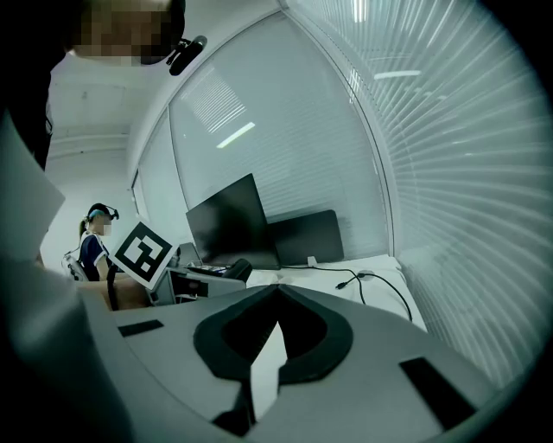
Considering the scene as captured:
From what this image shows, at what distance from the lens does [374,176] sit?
0.44 metres

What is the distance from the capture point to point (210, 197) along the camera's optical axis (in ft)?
1.89

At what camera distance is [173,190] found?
1.02 m

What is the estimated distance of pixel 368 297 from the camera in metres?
0.32

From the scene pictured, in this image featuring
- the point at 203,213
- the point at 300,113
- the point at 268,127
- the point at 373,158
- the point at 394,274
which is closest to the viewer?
the point at 394,274

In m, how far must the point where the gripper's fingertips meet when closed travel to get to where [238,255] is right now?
0.51

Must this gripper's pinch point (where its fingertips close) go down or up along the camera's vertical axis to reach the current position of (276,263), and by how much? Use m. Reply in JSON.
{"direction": "down", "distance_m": 0.112}

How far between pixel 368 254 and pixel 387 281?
0.22 metres

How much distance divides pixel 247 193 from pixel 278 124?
38.2 centimetres

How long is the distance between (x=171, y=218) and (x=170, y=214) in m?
0.05

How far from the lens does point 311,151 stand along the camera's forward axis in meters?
0.52

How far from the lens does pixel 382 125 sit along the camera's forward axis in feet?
1.05

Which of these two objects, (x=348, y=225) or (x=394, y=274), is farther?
(x=348, y=225)

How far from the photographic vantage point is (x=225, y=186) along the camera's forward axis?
0.75 m

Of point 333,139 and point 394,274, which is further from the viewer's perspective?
point 333,139

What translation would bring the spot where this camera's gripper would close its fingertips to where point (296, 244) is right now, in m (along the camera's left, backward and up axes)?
(-0.099, -0.499, -0.064)

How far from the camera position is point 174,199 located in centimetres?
103.5

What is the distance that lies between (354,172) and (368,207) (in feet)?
0.51

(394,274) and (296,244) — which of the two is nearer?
(394,274)

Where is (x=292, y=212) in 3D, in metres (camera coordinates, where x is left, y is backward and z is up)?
(-0.074, -0.625, 0.035)

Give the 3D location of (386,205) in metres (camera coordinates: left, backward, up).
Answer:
(-0.445, -0.439, 0.058)

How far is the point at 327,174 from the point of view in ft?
1.70

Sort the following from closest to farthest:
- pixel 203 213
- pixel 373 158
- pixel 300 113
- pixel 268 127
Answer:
pixel 373 158 → pixel 300 113 → pixel 268 127 → pixel 203 213

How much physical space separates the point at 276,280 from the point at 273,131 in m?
0.70

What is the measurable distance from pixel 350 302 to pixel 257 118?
0.77 m

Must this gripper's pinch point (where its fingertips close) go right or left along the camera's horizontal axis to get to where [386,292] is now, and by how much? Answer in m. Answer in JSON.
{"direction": "right", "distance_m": 0.344}

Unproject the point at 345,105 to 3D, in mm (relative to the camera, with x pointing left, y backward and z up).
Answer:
(-285, -406, 481)
